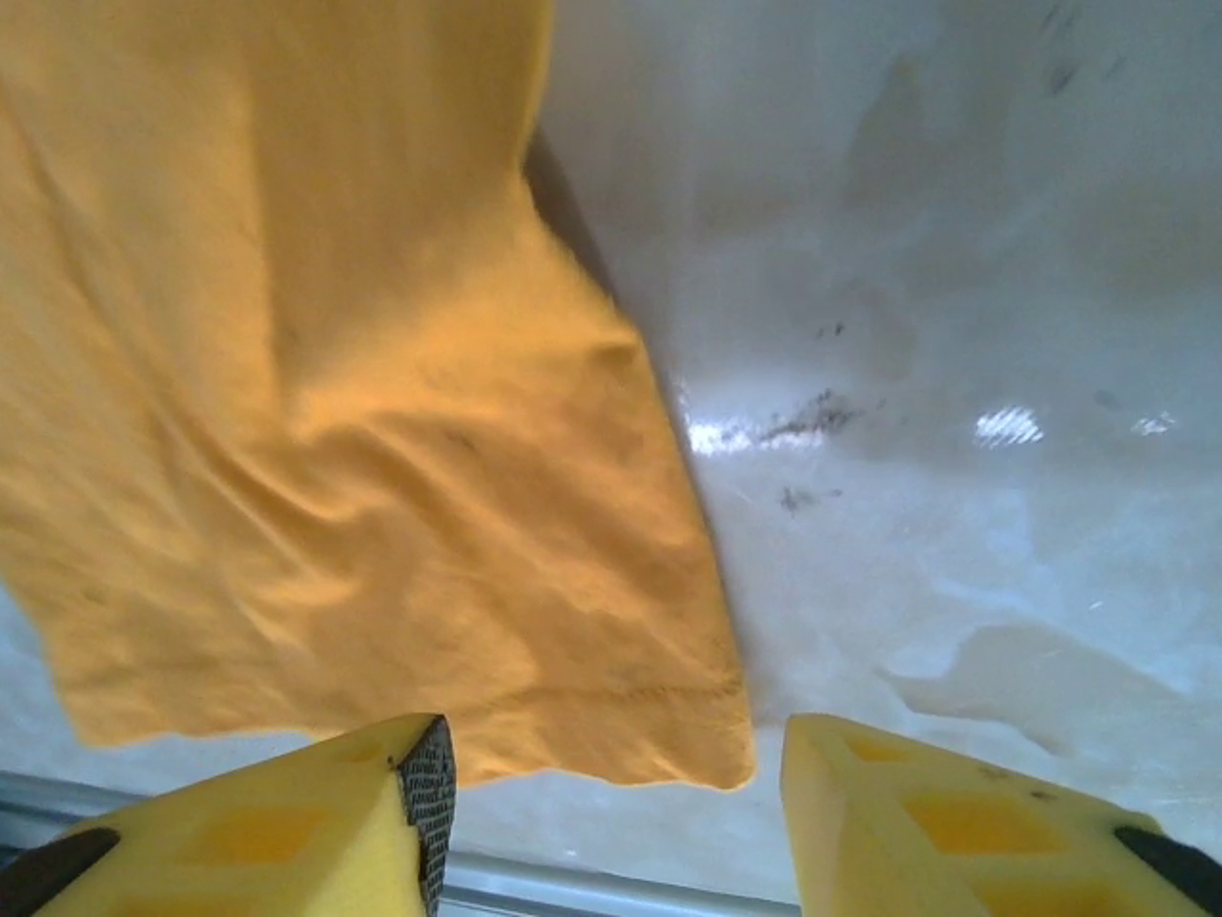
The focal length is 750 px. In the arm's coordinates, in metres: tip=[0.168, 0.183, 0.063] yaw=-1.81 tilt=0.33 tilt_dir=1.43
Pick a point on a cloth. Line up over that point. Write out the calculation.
Cloth: pixel (340, 467)
Going straight down, the gripper lands at: (703, 538)
Error right in the image: about -0.075 m
Error up in the image: about 0.004 m
Image right, in the arm's axes = (cos(yaw), sin(yaw)) = (cos(-1.81), sin(-1.81)) = (-0.237, -0.972)
Image up, in the arm's axes = (-sin(yaw), cos(yaw)) = (0.972, -0.237)
Move = error right * image right + error up * image up = -0.075 * (-0.237, -0.972) + 0.004 * (0.972, -0.237) = (0.022, 0.072) m
Goal = tip + move = (0.168, 0.183) + (0.022, 0.072) = (0.190, 0.255) m
Distance to move = sqrt(0.022^2 + 0.072^2) = 0.075 m
Lined up before moving (within 0.02 m)? 0.075 >= 0.02, so no
